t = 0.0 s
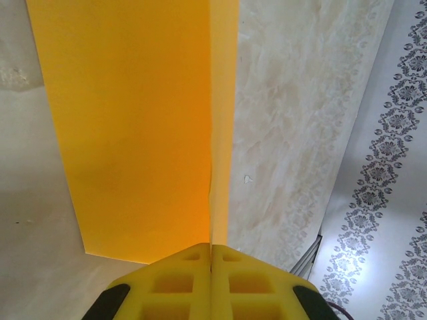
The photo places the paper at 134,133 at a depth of 9 cm.
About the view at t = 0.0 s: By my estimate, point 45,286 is 10 cm from the camera.
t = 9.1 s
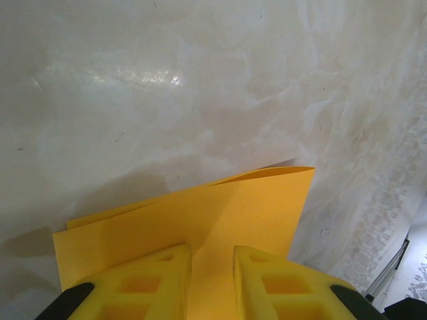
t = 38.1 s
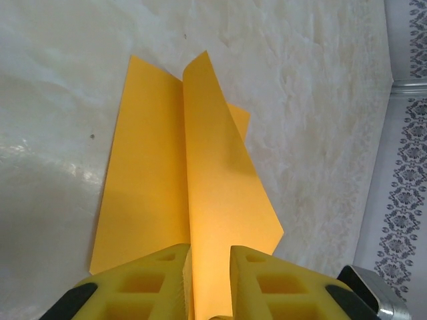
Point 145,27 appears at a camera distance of 12 cm.
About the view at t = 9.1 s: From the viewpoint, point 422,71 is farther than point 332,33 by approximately 10 cm.
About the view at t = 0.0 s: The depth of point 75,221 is 10 cm.
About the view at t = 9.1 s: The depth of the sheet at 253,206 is 10 cm.
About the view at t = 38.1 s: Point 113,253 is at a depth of 12 cm.
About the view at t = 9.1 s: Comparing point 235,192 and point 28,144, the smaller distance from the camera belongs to point 28,144.
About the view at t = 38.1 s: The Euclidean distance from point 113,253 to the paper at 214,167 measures 6 cm.
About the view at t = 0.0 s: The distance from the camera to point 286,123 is 23 cm.
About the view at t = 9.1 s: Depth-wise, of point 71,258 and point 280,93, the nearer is point 71,258.
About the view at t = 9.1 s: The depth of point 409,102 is 21 cm.
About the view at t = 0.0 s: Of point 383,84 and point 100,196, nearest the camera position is point 100,196.
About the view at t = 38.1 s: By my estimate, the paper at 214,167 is 13 cm from the camera.
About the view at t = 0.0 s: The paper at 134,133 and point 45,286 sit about 7 cm from each other.
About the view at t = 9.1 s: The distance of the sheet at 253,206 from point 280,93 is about 4 cm.
